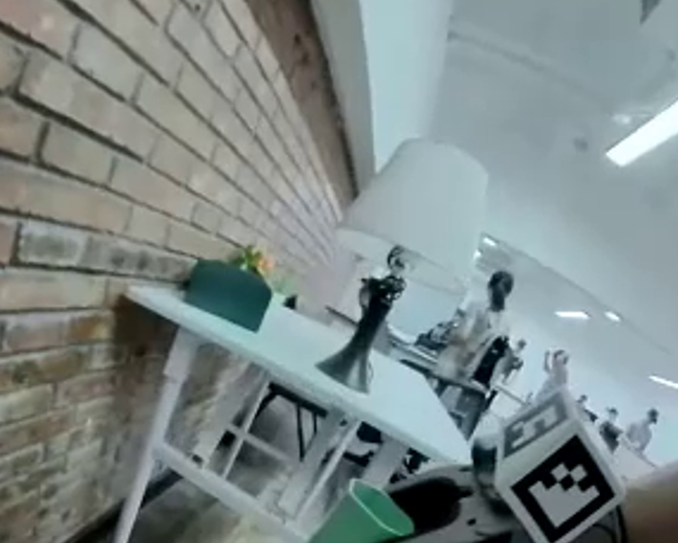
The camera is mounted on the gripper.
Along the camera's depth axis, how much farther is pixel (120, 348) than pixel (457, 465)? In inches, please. 10.6
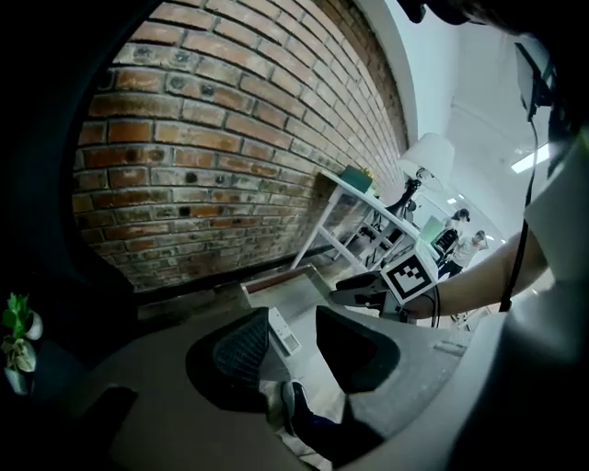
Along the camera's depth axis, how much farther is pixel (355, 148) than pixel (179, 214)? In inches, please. 11.9
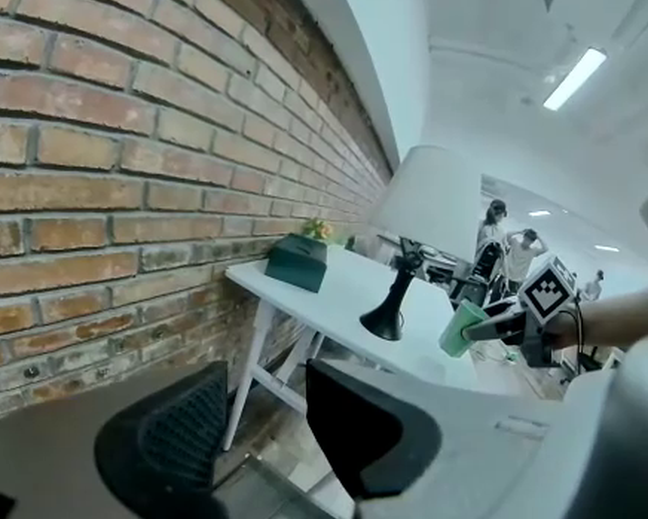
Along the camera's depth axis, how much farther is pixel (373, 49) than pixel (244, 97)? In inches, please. 6.4
